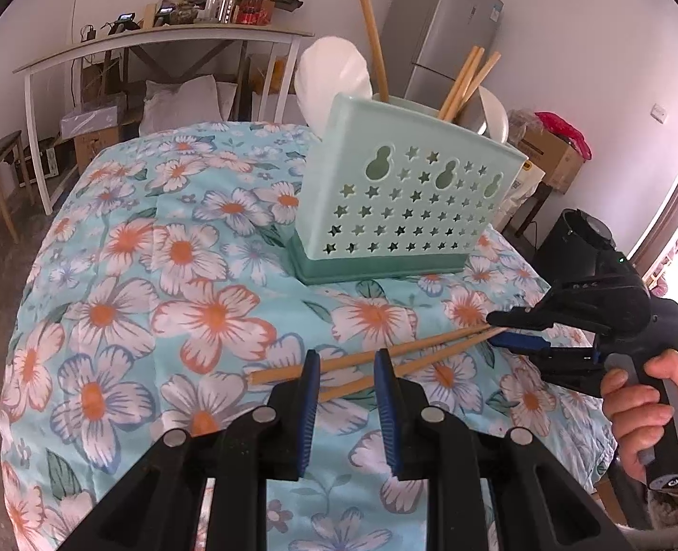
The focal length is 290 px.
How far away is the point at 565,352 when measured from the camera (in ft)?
0.620

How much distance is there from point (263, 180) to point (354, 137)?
0.547 feet

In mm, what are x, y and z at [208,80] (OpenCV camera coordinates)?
(-689, -1041, 1192)

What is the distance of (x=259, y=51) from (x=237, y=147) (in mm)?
1945

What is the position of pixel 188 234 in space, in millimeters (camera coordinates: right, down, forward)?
(-116, -32, 204)

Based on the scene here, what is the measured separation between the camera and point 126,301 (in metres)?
0.151

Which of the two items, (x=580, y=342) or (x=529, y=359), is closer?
(x=529, y=359)

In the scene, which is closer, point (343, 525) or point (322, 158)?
point (343, 525)

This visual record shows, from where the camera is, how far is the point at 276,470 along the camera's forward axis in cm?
6.0

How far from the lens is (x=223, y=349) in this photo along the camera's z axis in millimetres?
159

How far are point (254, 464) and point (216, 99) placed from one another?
66.74 inches

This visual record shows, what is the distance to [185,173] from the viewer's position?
268mm

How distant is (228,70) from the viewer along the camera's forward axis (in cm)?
154.6

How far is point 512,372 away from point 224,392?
218 mm

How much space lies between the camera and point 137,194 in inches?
9.21

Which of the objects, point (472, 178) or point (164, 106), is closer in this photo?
point (472, 178)

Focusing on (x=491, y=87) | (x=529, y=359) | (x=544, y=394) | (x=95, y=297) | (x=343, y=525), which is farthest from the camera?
(x=491, y=87)

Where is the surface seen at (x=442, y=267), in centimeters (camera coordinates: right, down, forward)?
(10.5, -0.9, 28.6)

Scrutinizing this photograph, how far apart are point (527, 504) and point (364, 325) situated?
15.9cm

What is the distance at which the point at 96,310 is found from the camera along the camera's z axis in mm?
137

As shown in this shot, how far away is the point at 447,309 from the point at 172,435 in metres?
0.224

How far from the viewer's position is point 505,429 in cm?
16.3

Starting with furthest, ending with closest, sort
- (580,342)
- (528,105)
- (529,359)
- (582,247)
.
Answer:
(528,105)
(582,247)
(580,342)
(529,359)
